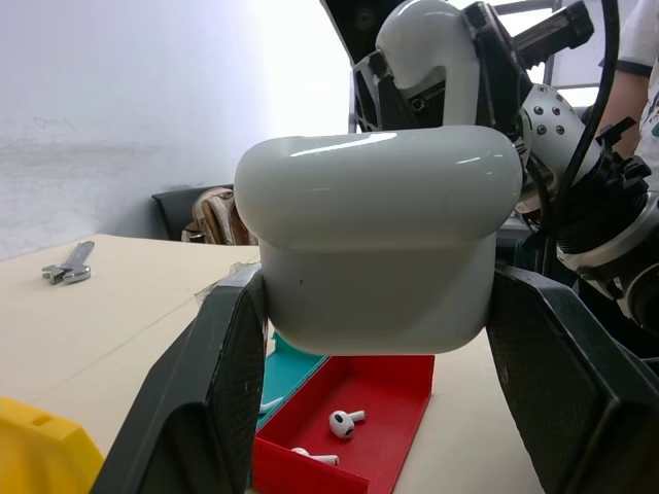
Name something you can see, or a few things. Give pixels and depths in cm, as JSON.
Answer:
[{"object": "white case", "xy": [376, 241], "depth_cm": 8.0}]

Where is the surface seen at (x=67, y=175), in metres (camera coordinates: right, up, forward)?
(-0.530, 0.149, 0.819)

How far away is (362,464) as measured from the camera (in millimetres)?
258

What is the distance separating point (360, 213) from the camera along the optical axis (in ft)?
0.248

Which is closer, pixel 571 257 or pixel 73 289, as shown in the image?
pixel 571 257

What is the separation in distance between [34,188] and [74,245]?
12.8 centimetres

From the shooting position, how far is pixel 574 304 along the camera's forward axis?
7.0 centimetres

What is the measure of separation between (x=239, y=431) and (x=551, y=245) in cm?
23.6

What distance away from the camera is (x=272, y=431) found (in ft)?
0.854

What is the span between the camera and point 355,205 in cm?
7.5

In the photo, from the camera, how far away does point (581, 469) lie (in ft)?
0.207

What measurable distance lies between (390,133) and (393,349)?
0.047m

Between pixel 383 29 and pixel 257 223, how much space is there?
3.51 inches

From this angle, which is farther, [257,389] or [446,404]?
[446,404]

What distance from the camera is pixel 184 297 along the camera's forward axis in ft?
1.727

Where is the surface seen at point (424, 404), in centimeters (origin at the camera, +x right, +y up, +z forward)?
(7.6, -12.4, 32.1)

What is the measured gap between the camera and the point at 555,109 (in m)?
0.228

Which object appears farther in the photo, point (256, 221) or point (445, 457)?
point (445, 457)
